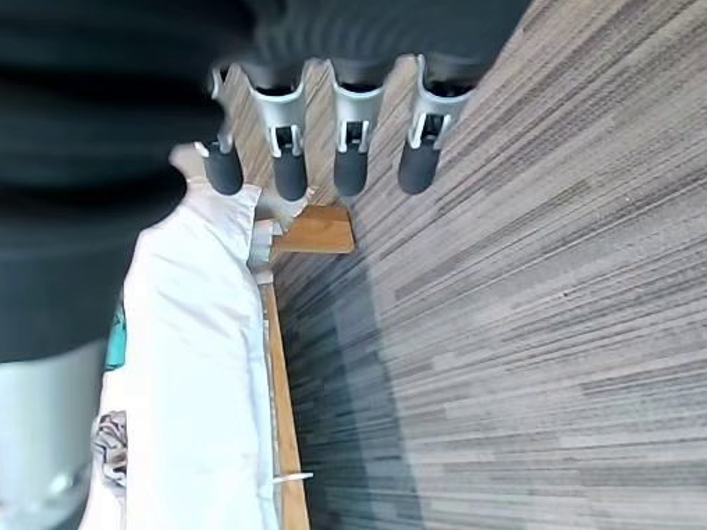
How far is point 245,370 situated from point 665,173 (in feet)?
2.314

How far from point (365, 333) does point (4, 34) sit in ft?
3.461

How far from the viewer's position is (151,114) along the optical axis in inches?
2.27

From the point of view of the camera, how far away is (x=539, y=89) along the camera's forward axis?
70.5cm

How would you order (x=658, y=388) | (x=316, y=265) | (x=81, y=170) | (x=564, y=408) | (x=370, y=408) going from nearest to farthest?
1. (x=81, y=170)
2. (x=658, y=388)
3. (x=564, y=408)
4. (x=370, y=408)
5. (x=316, y=265)

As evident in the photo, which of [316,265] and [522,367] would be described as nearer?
[522,367]

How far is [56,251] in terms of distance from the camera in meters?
0.059

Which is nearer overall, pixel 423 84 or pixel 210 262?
pixel 423 84

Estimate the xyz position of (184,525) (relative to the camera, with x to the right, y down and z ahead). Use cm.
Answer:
(-28.9, 44.5, 72.8)

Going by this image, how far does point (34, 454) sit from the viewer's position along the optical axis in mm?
92

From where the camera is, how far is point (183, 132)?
65 millimetres

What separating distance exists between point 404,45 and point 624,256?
2.094 ft

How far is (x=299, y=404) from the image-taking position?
4.445 ft

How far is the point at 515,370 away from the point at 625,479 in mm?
194

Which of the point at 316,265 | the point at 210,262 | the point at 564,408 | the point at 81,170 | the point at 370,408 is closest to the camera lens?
the point at 81,170

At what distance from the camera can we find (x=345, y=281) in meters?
1.140

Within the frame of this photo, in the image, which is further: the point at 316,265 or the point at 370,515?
the point at 316,265

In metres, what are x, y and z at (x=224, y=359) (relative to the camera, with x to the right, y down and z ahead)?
(-0.245, 0.180, 0.814)

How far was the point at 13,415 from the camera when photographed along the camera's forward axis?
0.278ft

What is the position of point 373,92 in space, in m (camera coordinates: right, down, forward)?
(0.006, -0.051, 0.132)

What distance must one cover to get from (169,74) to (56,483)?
3.93 inches

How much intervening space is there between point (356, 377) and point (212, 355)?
0.424 meters

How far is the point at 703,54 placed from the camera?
54.1cm
